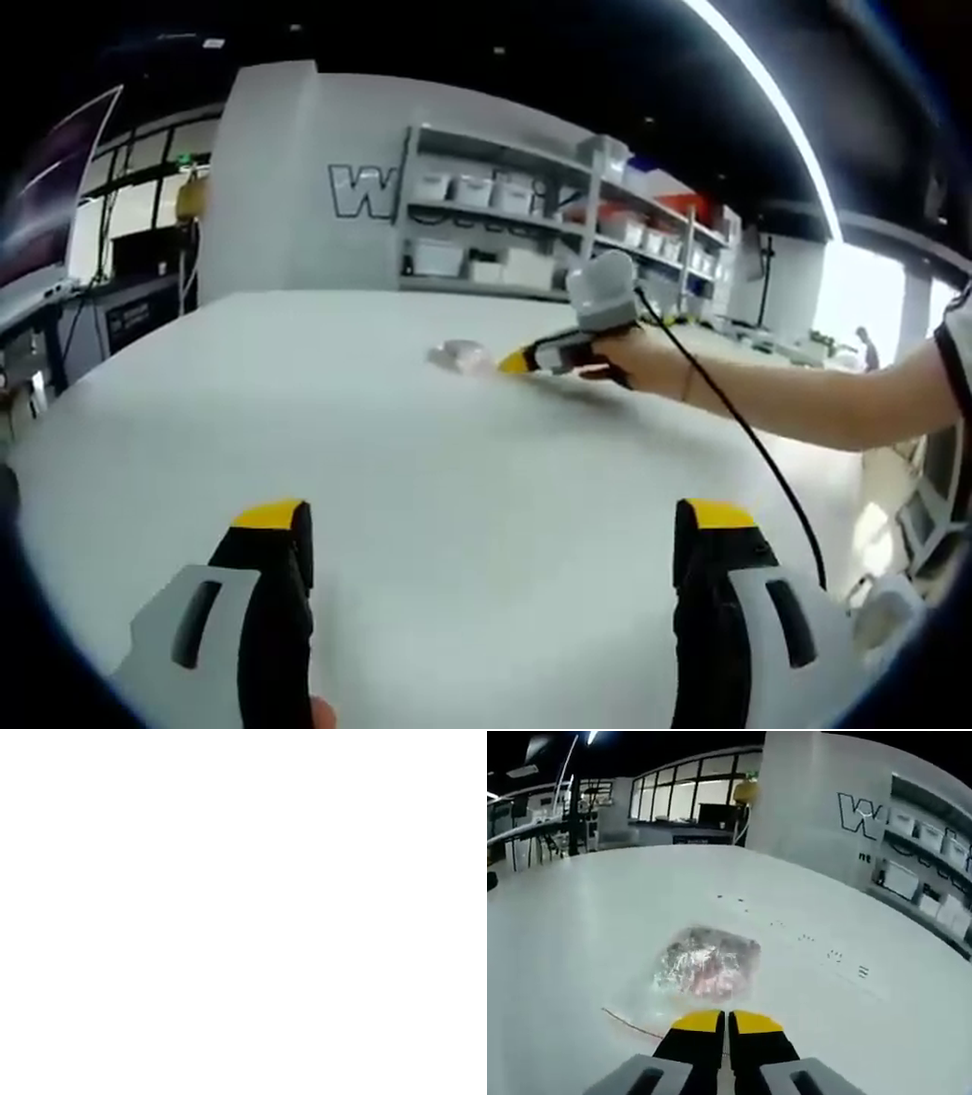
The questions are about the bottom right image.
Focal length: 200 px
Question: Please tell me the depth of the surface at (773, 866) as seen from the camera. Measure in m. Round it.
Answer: 0.65 meters or so.

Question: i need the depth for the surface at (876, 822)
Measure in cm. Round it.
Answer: Looks like 166 centimeters.

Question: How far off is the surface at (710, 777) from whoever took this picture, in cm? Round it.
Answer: It's 342 centimeters away.

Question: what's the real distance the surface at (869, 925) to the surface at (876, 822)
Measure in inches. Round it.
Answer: Roughly 90 inches.

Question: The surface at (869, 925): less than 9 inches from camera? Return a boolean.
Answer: false

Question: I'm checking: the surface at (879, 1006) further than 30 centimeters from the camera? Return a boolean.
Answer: false

